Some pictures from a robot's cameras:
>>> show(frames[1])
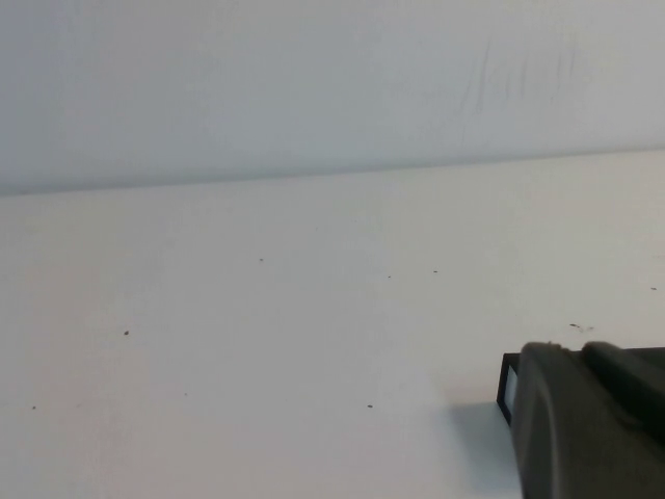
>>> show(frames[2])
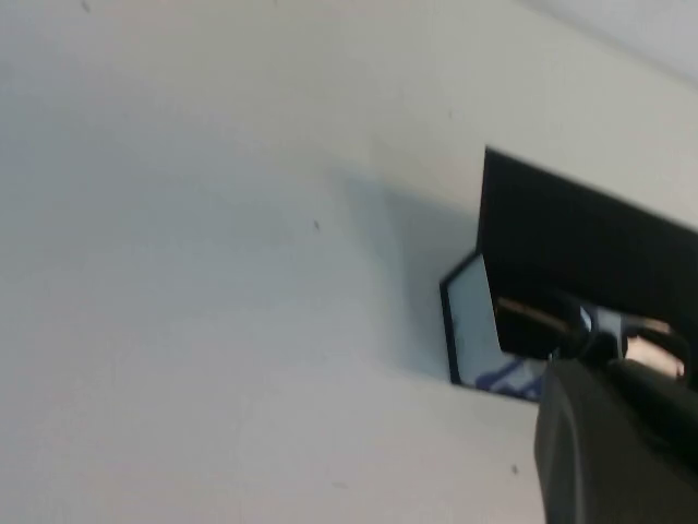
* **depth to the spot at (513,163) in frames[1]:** 74.0 cm
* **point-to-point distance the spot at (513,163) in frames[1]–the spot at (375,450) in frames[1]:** 49.3 cm
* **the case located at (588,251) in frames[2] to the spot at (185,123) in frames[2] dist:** 22.3 cm
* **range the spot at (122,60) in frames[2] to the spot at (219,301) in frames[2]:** 14.9 cm
